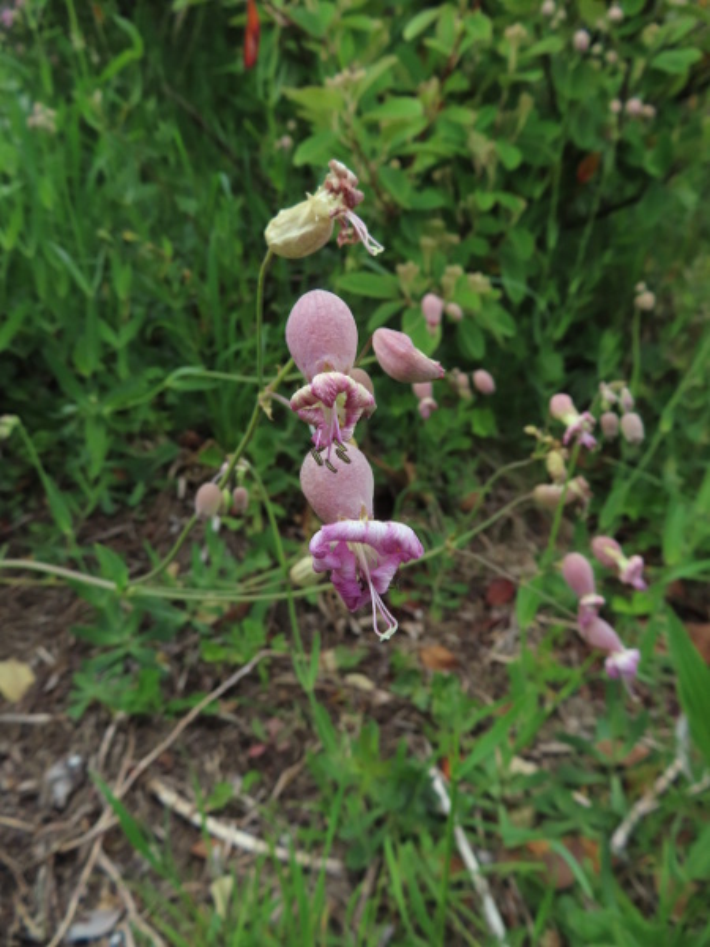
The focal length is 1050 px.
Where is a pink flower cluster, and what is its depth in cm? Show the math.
Pixel: (343, 463)
Edges: (330, 292), (381, 636)
Size in the image = √((381 − 330)² + (636 − 292)²) = 348 px
Real size ≈ 6.2 cm
Distance = focal length × real size ÷ size in the image = 1050 × 6.2 ÷ 348 = 18.7 cm
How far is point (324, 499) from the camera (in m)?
0.188
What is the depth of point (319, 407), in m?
0.178
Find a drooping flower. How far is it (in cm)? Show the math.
Pixel: (355, 537)
Edges: (311, 455), (390, 636)
Size in the image = √((390 − 311)² + (636 − 455)²) = 197 px
Real size ≈ 3.5 cm
Distance = focal length × real size ÷ size in the image = 1050 × 3.5 ÷ 197 = 18.7 cm
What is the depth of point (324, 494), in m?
0.188
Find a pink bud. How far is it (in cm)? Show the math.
Pixel: (322, 333)
Edges: (314, 289), (327, 370)
Size in the image = √((327 − 314)² + (370 − 289)²) = 82 px
Real size ≈ 1.5 cm
Distance = focal length × real size ÷ size in the image = 1050 × 1.5 ÷ 82 = 19.2 cm
